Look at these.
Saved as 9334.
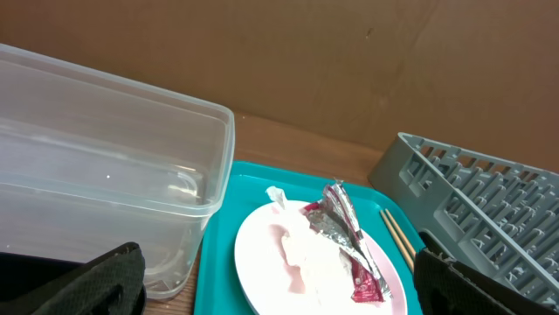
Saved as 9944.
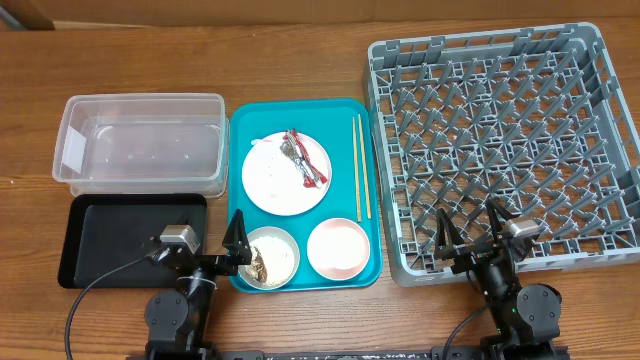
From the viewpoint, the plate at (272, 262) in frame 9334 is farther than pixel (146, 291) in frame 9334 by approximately 7.1 cm.
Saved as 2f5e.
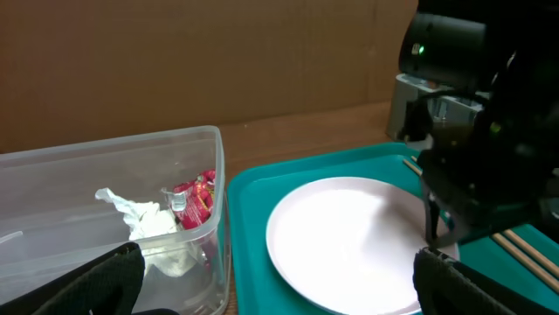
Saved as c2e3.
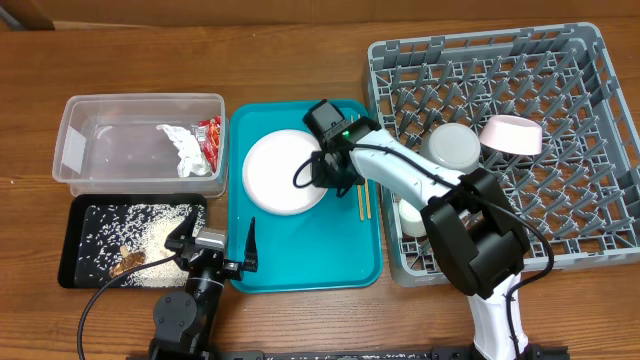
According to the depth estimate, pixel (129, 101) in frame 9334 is 31.4 cm from the camera.
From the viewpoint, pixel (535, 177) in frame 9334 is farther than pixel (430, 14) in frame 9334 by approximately 11.4 cm.
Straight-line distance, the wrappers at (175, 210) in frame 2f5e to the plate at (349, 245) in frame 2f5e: 18.7 cm.
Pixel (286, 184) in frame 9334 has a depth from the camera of 42.7 cm.
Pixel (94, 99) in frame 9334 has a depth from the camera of 31.0 cm.
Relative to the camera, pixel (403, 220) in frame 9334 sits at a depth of 43.0 cm.
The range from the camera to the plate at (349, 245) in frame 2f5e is 29.3 cm.
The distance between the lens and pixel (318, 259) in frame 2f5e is 28.1 cm.
